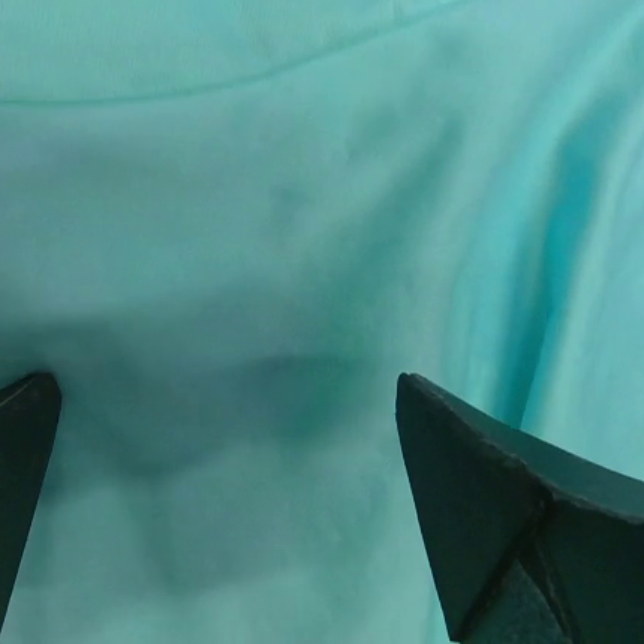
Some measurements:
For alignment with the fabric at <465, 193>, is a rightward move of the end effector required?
Yes.
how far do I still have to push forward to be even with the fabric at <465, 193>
Roughly 2.5 in.
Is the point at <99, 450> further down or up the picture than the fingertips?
Down.
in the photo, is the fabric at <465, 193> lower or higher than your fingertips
Higher.
